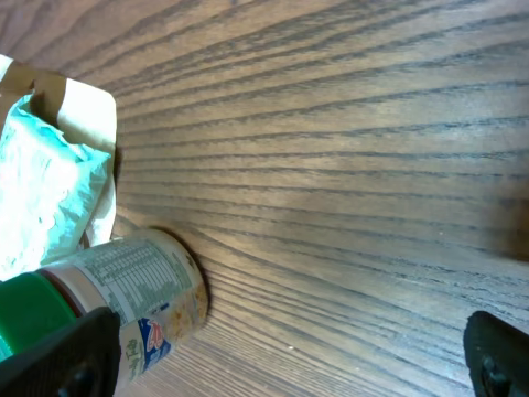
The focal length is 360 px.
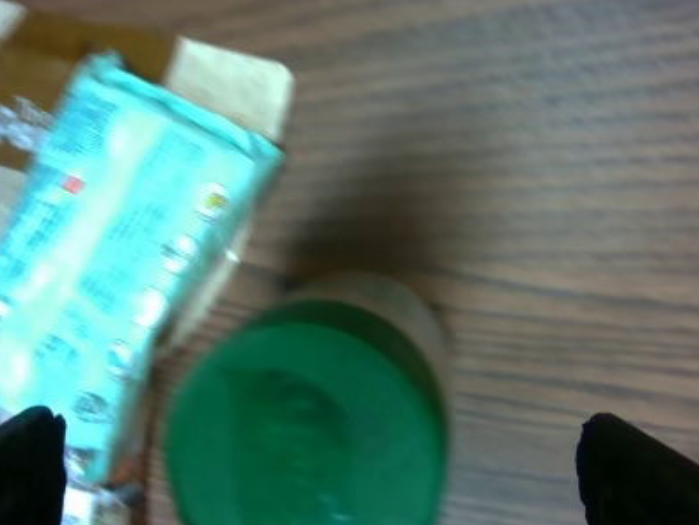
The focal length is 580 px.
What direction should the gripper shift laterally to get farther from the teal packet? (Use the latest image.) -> right
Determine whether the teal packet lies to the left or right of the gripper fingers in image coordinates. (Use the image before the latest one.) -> left
